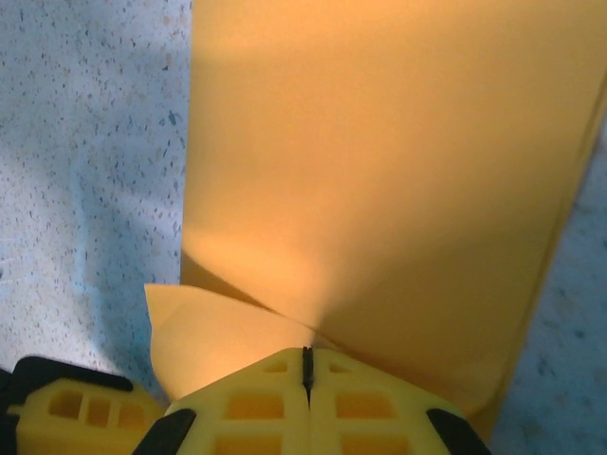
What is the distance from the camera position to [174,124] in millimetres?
120

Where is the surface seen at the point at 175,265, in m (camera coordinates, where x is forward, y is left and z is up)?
(0.131, 0.046, -0.012)

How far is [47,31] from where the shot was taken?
0.553 feet

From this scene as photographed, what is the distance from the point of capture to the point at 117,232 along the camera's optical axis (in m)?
0.155

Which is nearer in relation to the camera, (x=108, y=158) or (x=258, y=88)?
(x=258, y=88)

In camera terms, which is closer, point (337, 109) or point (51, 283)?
point (337, 109)

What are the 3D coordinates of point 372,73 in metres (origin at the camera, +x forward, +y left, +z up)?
(0.077, -0.014, 0.033)

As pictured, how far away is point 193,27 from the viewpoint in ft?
0.355

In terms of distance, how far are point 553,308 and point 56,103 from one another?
208 millimetres

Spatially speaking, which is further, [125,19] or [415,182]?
[125,19]

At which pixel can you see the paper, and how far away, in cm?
[379,172], 7.9 cm

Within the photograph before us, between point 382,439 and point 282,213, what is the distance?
57 mm

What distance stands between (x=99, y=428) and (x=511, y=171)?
0.145m

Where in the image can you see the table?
(85,142)

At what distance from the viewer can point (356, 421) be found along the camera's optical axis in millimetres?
60

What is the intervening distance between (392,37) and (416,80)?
0.010 metres

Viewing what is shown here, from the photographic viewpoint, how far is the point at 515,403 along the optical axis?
0.226ft

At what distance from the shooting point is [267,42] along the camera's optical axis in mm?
92

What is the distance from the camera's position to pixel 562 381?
0.064 m
